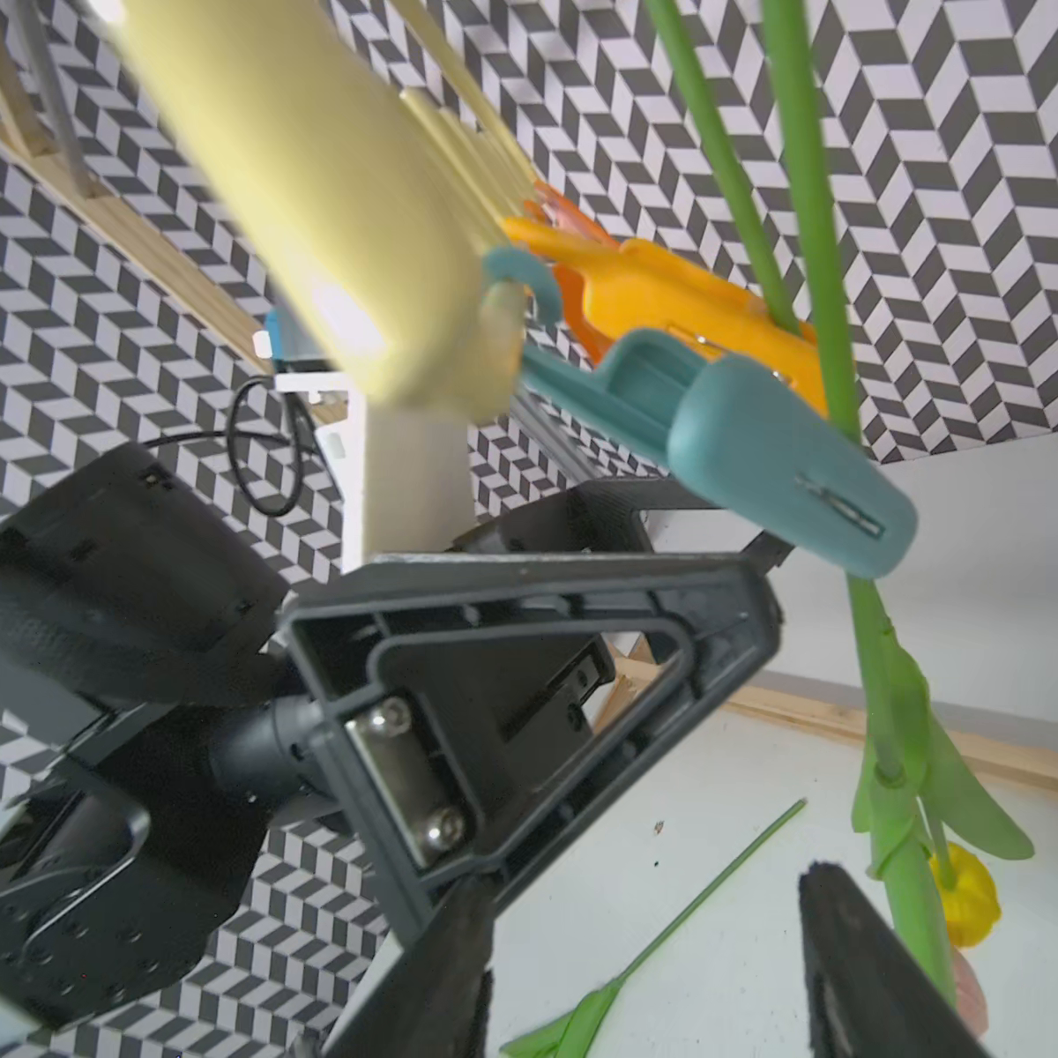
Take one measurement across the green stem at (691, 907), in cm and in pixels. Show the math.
True size: about 17.7 cm
Opposite edges: (615, 982), (803, 799)
Apparent size = sqrt((803 - 615)^2 + (982 - 799)^2) = 262 px
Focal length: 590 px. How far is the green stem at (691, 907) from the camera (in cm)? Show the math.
Depth = focal length * true size / apparent size = 590 * 17.7 / 262 = 39.9 cm
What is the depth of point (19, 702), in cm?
16.4
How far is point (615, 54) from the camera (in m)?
0.42
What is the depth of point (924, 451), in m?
0.53
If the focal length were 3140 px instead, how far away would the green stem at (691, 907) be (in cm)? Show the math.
Depth = focal length * true size / apparent size = 3140 * 17.7 / 262 = 212.1 cm
